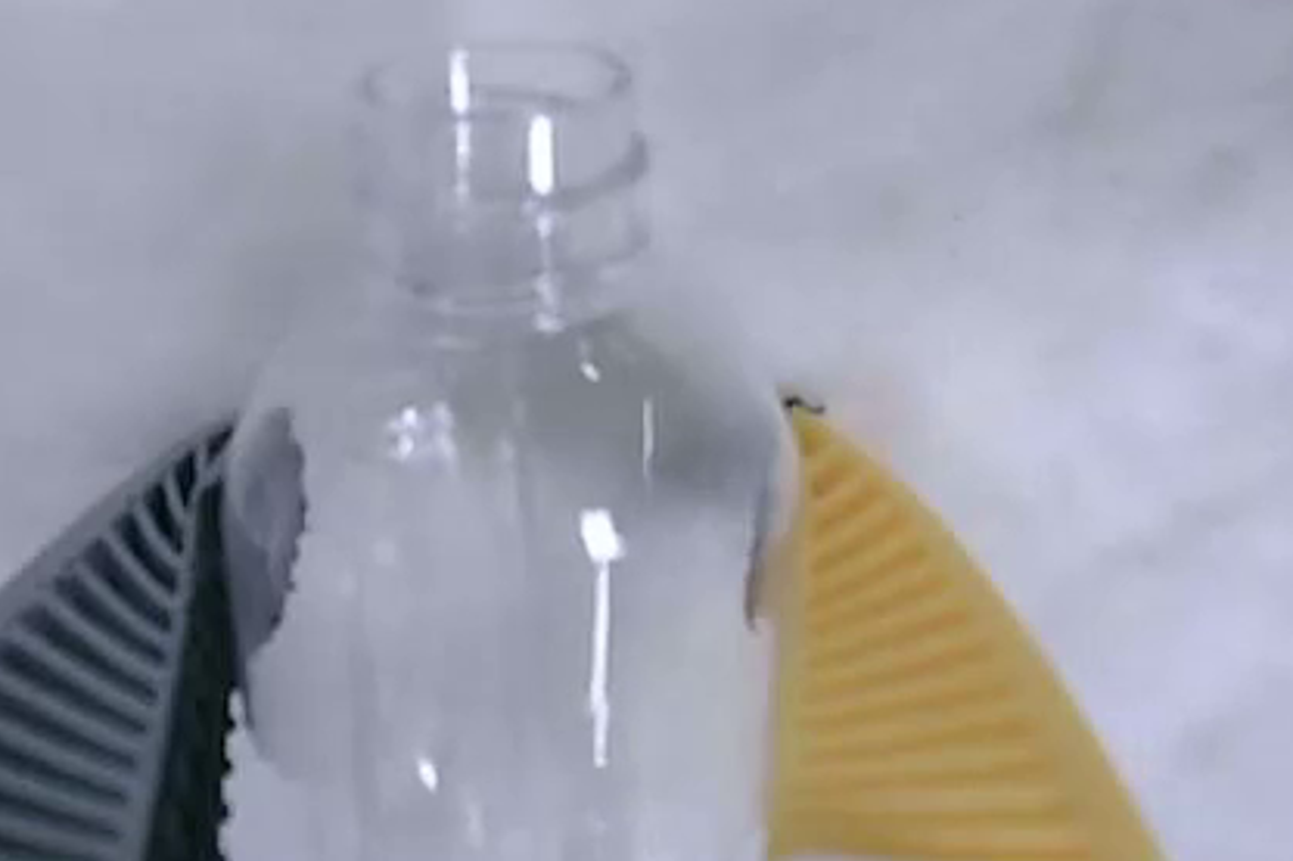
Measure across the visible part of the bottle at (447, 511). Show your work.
True size ≈ 5.1 cm
Endpoints: (225, 511), (778, 511)
Size in pixels = 778 - 225 = 553 px
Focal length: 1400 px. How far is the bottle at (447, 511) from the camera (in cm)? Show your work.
Depth = focal length × true size / size in pixels = 1400 × 5.1 / 553 = 12.9 cm
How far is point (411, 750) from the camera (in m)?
0.13
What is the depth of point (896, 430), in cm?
12.5
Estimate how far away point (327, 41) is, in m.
0.11
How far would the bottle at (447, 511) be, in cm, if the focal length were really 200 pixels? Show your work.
Depth = focal length × true size / size in pixels = 200 × 5.1 / 553 = 1.8 cm
